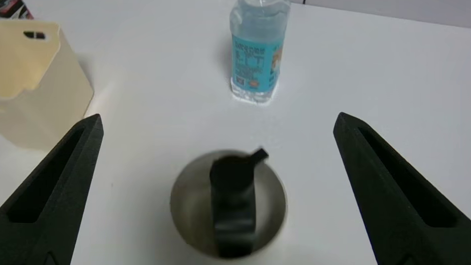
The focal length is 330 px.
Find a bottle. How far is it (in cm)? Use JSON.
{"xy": [258, 18], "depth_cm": 33.5}
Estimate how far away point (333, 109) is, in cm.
43.6
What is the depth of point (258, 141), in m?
0.416
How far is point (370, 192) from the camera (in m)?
0.102
